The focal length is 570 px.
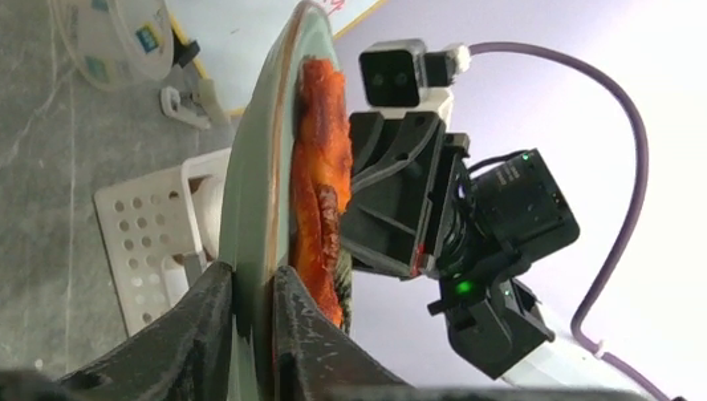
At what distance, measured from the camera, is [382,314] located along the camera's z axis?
2.817 feet

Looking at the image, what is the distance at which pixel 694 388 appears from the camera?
859 millimetres

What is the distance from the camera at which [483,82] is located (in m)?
0.81

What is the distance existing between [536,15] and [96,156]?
0.61 m

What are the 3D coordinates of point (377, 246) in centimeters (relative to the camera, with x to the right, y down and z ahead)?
(1.2, 2.5, 31.9)

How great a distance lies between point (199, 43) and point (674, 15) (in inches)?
23.65

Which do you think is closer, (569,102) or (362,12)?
(362,12)

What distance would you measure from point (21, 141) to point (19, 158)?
0.49 inches

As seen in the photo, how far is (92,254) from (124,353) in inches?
14.04

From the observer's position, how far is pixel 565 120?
0.81m

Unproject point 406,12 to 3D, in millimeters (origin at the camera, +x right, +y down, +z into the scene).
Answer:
(70, -259, 807)

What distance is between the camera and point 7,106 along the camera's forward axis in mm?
338

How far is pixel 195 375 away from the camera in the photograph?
0.260 ft

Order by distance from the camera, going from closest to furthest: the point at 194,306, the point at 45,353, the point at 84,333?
the point at 194,306, the point at 45,353, the point at 84,333

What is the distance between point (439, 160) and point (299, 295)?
258 millimetres

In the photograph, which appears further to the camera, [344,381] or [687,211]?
[687,211]

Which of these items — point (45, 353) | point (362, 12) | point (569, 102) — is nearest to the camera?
point (45, 353)

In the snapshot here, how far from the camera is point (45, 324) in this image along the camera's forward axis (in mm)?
341

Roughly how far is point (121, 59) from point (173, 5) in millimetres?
156

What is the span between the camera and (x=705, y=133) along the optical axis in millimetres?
800

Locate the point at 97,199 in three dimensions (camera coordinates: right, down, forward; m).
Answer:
(-0.194, -0.001, 0.413)

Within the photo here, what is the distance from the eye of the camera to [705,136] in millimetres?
800
